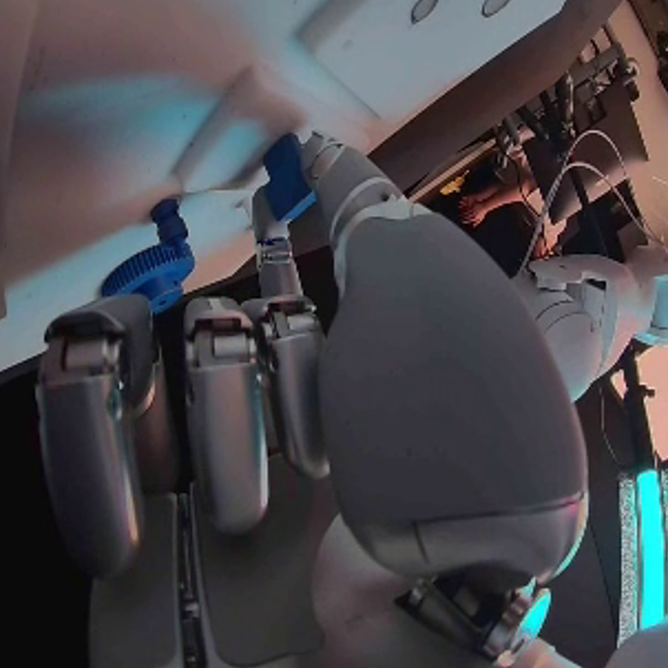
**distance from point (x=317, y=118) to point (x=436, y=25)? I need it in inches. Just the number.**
2.5

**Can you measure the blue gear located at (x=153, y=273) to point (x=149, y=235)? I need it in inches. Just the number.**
0.8

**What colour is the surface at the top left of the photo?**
Pale white

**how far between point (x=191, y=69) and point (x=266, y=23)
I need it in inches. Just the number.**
1.0

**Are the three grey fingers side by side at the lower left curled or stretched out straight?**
Curled

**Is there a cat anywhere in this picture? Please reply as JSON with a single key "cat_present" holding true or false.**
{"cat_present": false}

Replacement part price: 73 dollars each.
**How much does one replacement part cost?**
One replacement part costs 73 dollars.

